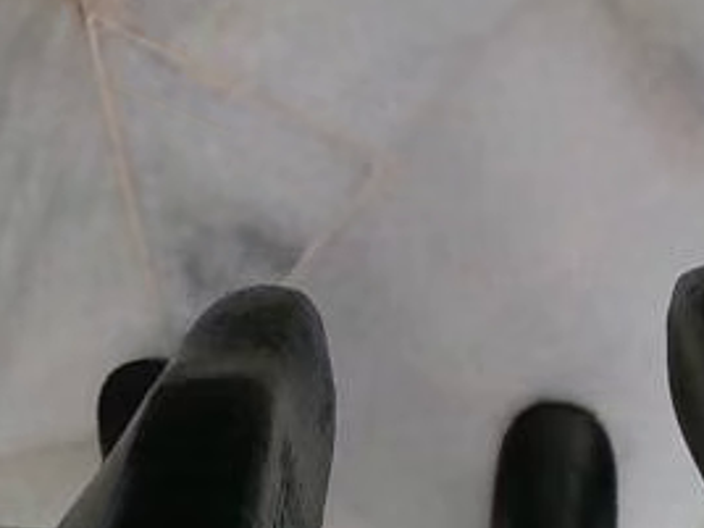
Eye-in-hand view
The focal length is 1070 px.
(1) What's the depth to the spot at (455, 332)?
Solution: Somewhere near 26.0 inches.
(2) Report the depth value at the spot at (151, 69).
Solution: Maybe 27.8 inches.
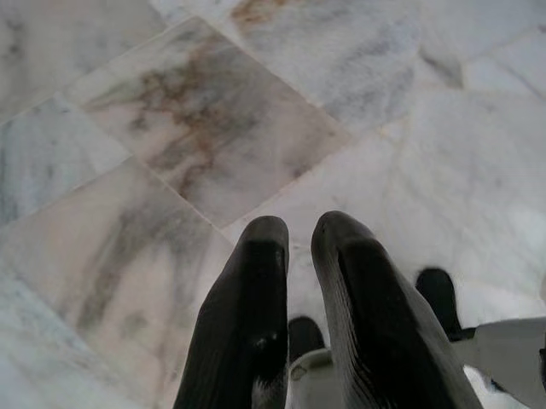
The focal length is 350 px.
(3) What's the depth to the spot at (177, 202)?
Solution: Somewhere near 27.0 inches.
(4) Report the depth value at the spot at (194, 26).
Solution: Maybe 30.5 inches.
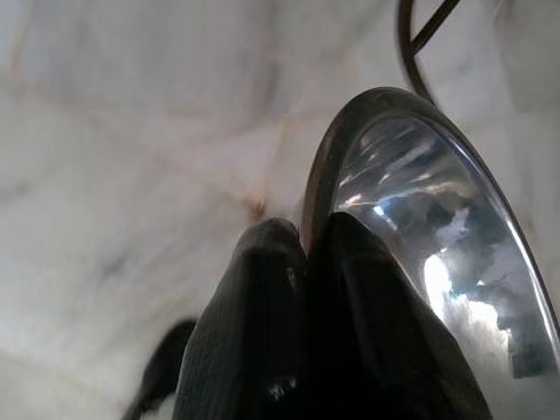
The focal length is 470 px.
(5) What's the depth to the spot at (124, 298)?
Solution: Somewhere near 24.4 inches.
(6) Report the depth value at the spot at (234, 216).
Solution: Maybe 26.6 inches.
